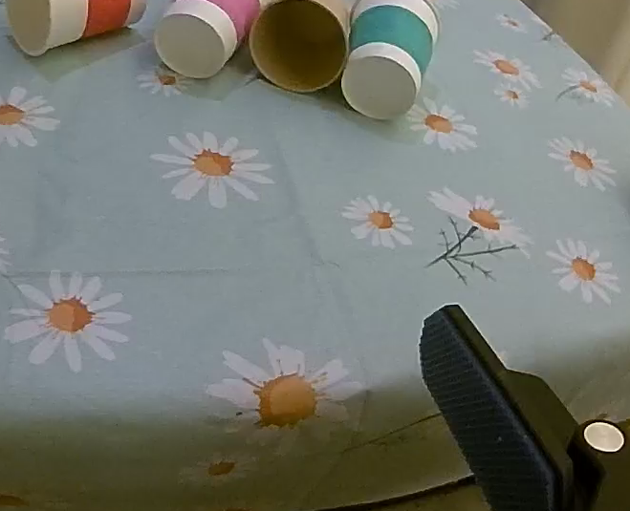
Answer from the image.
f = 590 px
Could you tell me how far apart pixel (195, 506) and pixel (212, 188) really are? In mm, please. 180 mm.
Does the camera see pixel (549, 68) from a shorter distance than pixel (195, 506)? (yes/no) No.
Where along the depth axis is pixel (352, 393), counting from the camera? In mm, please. 265 mm.
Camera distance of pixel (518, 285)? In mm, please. 336 mm.
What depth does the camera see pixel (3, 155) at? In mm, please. 299 mm.
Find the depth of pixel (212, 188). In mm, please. 328 mm.
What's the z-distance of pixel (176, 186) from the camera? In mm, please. 320 mm.
